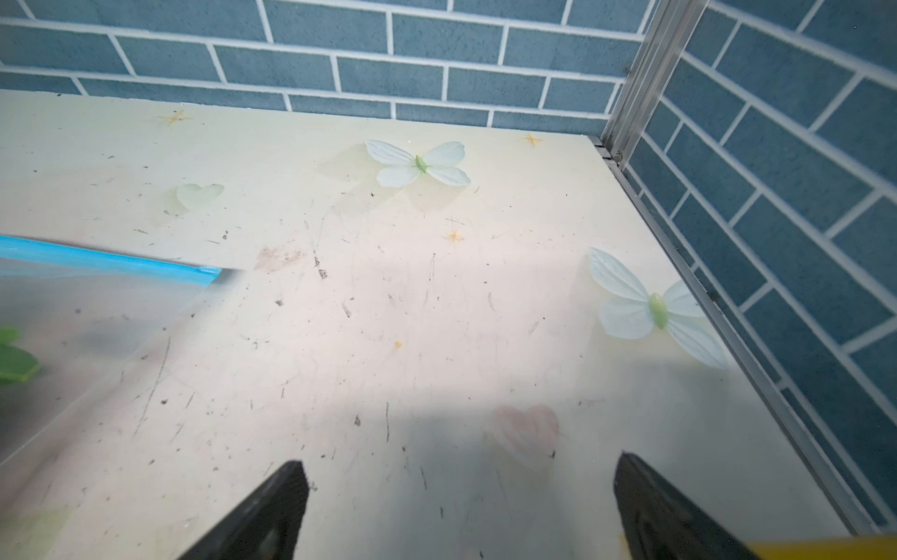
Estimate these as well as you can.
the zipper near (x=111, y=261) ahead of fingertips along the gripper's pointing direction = 0.134 m
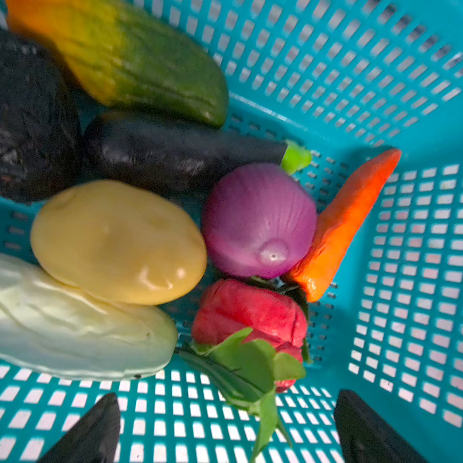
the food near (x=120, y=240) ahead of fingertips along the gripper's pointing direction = 0.053 m
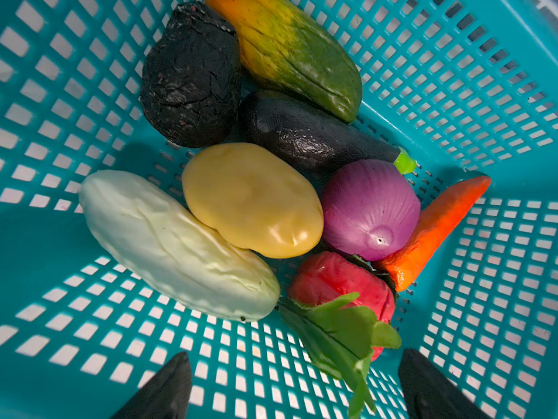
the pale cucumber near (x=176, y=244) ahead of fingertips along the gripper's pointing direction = 0.060 m
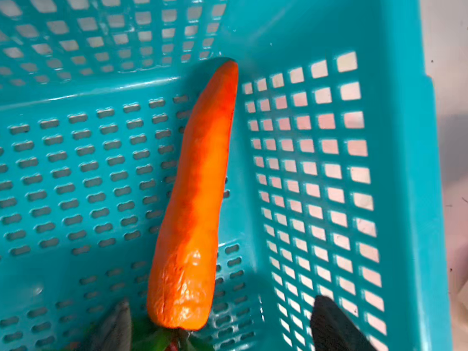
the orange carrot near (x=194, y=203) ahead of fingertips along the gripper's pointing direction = 0.062 m
